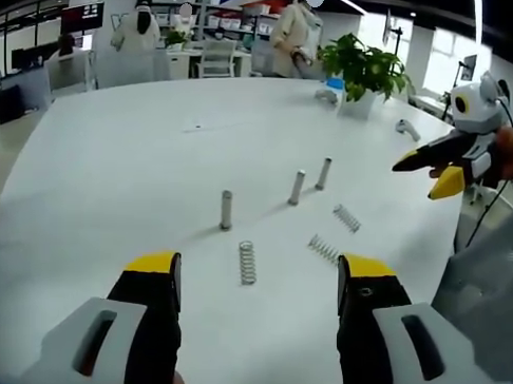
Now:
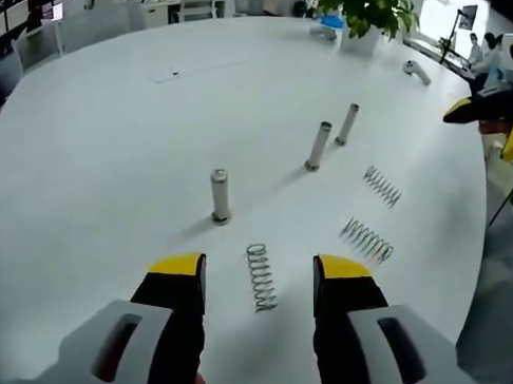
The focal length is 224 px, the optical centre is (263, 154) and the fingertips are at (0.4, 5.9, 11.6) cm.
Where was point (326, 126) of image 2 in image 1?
[301, 174]
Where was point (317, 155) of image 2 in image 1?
[296, 195]
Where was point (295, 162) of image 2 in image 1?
[280, 199]
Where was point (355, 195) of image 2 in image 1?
[323, 223]
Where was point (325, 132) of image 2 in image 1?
[301, 179]
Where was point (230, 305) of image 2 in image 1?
[224, 279]
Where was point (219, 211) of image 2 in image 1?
[224, 221]
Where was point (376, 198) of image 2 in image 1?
[341, 227]
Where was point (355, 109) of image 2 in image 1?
[328, 162]
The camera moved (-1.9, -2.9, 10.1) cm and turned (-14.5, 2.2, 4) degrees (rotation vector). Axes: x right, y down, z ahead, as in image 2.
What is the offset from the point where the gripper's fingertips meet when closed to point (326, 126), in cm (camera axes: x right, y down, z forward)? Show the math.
Same point in image 1: (301, 174)
Lens distortion: small
Without the rotation = (301, 174) rotated by (14.5, -2.2, -4) degrees = (292, 115)
Parallax in x = 292 − 326 = -34 px
Pixels from centre = 292 − 263 = 29 px
Depth = (focal length × move right − pixels from centre × move ahead) / parallax = (224 × (-1.9) − 29 × 10.1) / (-34) = (-425.6 − 292.9) / (-34) = -718.5 / (-34) = 21.1 cm
Right of the camera ≈ 6.2 cm
Down from the camera ≈ -2.8 cm
From the fingertips = (right, down, depth) − fingertips = (6.2, -2.8, 21.1) − (0.4, 5.9, 11.6) = (5.8, -8.7, 9.5) cm
Would the fingertips close on that exact spot? no
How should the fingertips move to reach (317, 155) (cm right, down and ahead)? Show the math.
Same point in image 1: (296, 195)
Lens distortion: small
Without the rotation = (296, 195) rotated by (14.5, -2.2, -4) degrees = (288, 136)
Parallax in x = 288 − 317 = -29 px
Pixels from centre = 288 − 263 = 25 px
Depth = (focal length × move right − pixels from centre × move ahead) / parallax = (224 × (-1.9) − 25 × 10.1) / (-29) = (-425.6 − 252.5) / (-29) = -678.1 / (-29) = 23.4 cm
Right of the camera ≈ 5.8 cm
Down from the camera ≈ 0.1 cm
From the fingertips = (right, down, depth) − fingertips = (5.8, 0.1, 23.4) − (0.4, 5.9, 11.6) = (5.4, -5.8, 11.8) cm
Would the fingertips close on that exact spot? no
